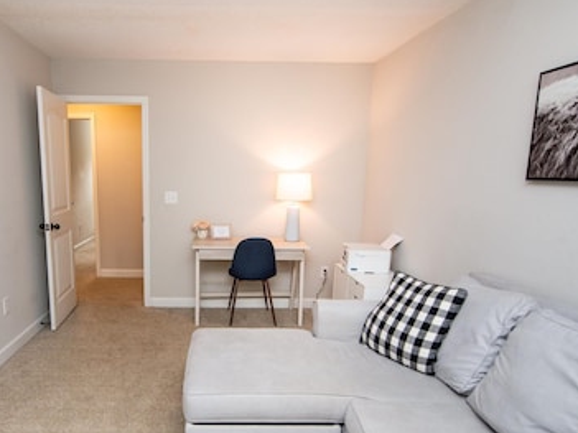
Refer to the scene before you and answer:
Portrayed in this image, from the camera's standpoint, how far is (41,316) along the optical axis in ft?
10.1

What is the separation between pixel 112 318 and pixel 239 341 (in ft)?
6.41

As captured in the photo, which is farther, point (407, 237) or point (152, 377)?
point (407, 237)

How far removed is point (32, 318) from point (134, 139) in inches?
105

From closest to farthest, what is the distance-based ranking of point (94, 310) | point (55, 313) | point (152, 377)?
1. point (152, 377)
2. point (55, 313)
3. point (94, 310)

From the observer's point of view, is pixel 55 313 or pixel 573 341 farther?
pixel 55 313

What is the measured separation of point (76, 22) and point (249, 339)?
2385 mm

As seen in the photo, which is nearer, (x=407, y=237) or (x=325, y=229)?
(x=407, y=237)

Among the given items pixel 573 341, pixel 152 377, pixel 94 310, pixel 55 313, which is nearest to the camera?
pixel 573 341

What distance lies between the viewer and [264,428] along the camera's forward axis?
1.61 meters

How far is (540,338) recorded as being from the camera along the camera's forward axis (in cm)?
154

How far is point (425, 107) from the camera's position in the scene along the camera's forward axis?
3.12 meters

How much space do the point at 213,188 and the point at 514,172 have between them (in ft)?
7.96

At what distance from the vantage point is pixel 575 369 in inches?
54.7

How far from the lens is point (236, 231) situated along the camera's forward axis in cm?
400

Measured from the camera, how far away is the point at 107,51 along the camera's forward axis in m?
3.37

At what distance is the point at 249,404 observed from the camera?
1.58 metres

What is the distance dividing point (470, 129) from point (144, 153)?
257 centimetres

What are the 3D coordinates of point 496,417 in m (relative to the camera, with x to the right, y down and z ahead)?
(0.69, 0.70, 1.51)

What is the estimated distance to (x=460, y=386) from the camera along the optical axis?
1.76 m

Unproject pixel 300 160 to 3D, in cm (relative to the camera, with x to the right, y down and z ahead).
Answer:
(5, -50, 406)

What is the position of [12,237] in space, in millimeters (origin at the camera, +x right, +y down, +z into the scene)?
(-2012, 149, 2641)

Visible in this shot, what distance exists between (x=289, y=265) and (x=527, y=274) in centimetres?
229
